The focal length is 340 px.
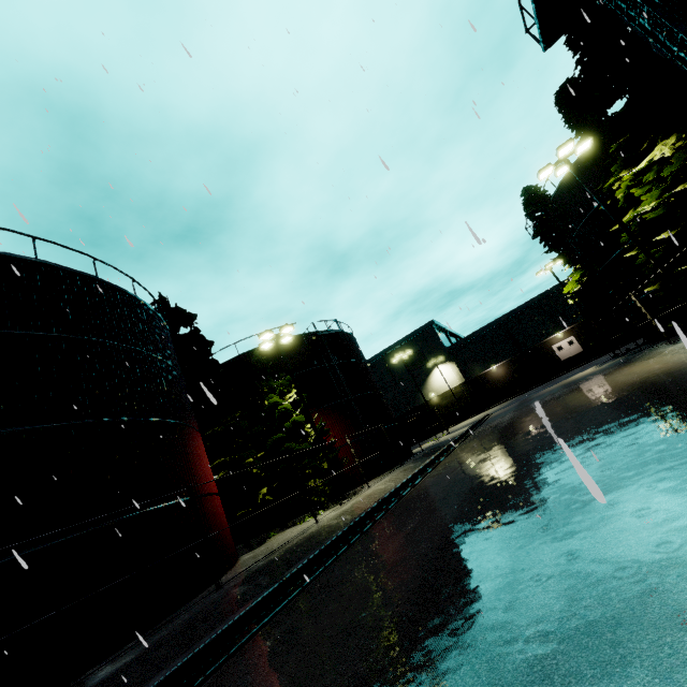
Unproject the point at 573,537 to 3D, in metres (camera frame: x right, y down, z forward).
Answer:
(2.46, 2.07, 3.67)

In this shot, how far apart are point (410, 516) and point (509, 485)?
256cm

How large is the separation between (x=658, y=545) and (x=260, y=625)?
5.51m

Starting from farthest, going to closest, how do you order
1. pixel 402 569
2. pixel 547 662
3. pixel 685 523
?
1. pixel 402 569
2. pixel 685 523
3. pixel 547 662

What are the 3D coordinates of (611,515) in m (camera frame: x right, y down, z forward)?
(2.91, 1.87, 3.74)

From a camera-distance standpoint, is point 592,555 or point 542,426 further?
point 542,426

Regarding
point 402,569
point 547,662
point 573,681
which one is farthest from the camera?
point 402,569

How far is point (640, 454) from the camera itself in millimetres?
5082

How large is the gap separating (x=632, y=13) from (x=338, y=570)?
16.5 m

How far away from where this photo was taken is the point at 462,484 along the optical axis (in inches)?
353

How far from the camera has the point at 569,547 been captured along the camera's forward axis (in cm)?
350

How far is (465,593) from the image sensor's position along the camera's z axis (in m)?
3.61

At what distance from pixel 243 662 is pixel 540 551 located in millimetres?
4079

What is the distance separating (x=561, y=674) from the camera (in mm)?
2123

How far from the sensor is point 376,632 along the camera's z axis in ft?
12.1

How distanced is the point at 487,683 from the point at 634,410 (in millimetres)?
8027

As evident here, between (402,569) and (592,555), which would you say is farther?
(402,569)

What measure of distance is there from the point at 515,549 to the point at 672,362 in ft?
42.3

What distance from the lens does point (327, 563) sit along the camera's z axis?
7297mm

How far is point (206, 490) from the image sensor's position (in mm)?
14336

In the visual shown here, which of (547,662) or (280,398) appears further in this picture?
(280,398)

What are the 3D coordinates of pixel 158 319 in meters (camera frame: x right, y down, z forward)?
(-9.34, -1.22, 17.33)

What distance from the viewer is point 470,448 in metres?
15.9
